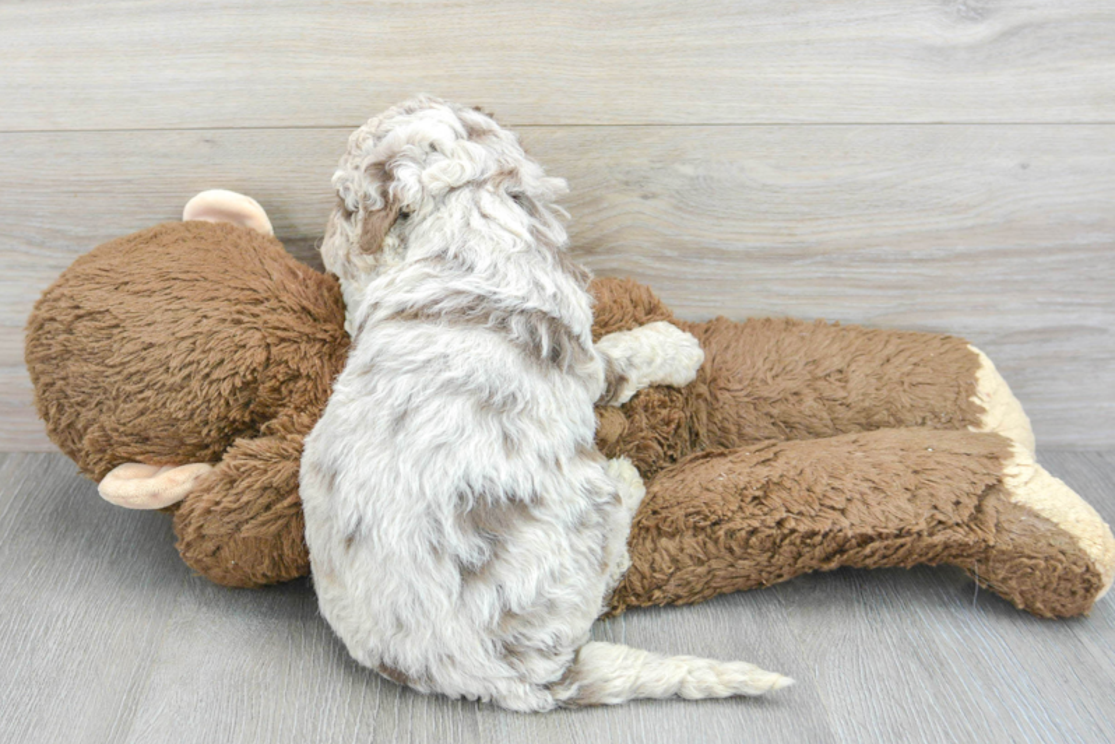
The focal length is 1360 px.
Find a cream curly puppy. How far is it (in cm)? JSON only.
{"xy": [478, 430], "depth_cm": 57.3}
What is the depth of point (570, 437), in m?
0.599
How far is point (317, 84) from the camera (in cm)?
69.3
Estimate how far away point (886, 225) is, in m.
0.724
